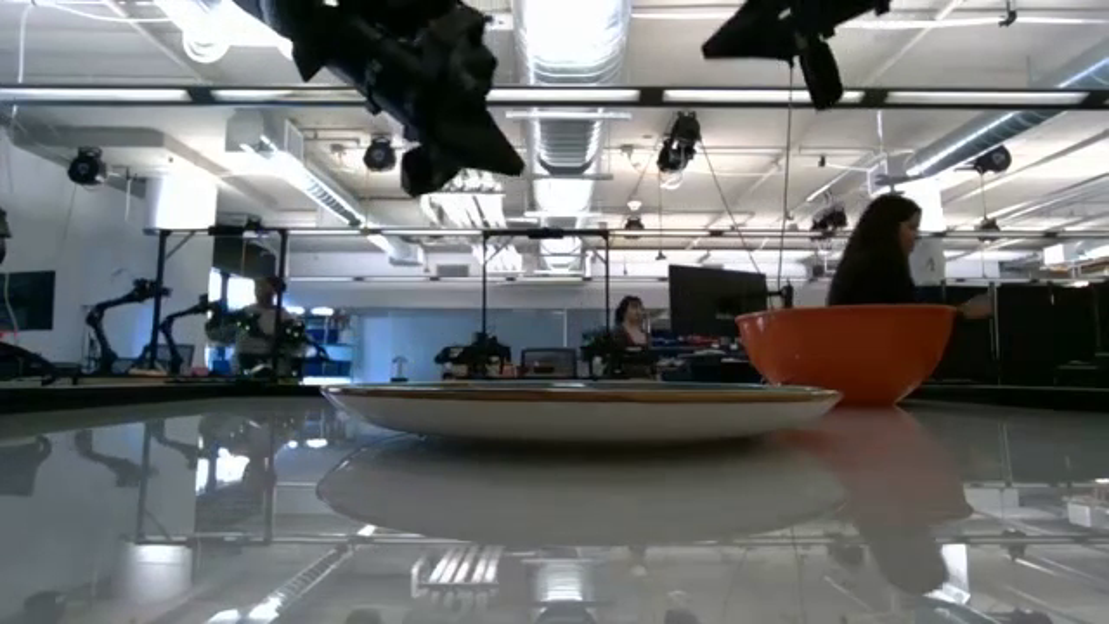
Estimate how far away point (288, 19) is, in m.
0.483
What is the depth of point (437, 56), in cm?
41.0
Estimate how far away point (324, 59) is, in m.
0.487
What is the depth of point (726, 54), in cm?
51.0
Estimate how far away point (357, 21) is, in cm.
47.8
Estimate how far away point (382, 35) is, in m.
0.479
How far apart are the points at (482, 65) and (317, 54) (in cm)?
14.1
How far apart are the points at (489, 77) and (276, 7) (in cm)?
18.4
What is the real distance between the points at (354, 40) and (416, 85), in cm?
6.6
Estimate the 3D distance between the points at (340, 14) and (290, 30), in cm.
5.6
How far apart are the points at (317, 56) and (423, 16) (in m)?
0.101
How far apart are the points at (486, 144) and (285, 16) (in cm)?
20.2
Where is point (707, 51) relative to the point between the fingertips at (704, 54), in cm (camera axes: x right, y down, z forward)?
0.0, 0.2, -1.0
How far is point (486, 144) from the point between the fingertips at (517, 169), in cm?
3.4
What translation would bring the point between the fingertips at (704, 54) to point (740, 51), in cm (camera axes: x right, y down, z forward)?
2.6, 0.7, -2.2
